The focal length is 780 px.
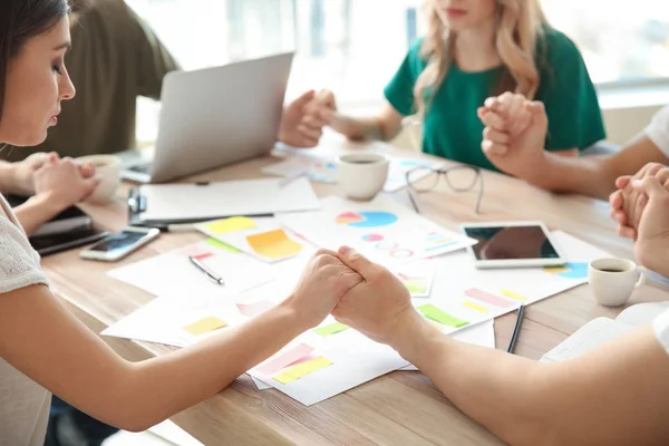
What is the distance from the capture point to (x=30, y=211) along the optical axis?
1.36m

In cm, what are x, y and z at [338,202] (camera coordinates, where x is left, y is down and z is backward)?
(-1, -4, -150)

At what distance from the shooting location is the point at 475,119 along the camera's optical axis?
6.38ft

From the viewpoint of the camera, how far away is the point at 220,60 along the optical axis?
252 cm

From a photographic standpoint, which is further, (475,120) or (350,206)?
(475,120)

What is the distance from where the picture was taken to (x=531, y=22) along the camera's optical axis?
1.79 metres

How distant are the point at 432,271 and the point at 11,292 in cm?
61

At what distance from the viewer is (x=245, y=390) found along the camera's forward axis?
0.91 metres

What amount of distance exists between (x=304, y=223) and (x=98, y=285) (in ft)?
1.26

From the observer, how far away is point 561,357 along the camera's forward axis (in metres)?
0.94

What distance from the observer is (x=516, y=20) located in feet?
5.87

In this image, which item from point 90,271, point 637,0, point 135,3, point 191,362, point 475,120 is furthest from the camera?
point 637,0

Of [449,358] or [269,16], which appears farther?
[269,16]

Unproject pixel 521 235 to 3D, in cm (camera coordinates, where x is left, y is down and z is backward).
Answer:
(-31, 2, -131)

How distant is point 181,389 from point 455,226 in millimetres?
659

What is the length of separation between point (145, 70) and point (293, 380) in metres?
1.29

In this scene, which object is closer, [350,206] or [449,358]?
[449,358]

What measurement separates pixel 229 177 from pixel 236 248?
0.39 m

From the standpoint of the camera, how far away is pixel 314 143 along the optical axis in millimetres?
1813

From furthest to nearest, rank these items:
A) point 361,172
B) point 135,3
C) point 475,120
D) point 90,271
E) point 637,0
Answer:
point 637,0
point 135,3
point 475,120
point 361,172
point 90,271

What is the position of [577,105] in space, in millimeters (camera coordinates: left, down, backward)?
(-557, -270, -1799)

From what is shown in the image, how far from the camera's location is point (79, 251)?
4.28 feet

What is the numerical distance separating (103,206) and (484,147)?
2.48 ft
